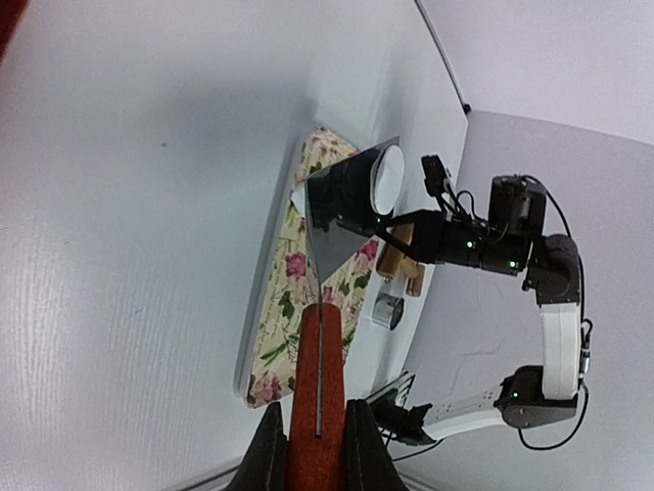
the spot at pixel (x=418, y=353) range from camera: 85.8 cm
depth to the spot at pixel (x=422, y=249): 41.2 cm
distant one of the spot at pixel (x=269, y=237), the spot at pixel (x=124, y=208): The spot at pixel (x=269, y=237)
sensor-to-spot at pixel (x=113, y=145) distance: 18.2 cm
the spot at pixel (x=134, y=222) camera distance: 20.6 cm
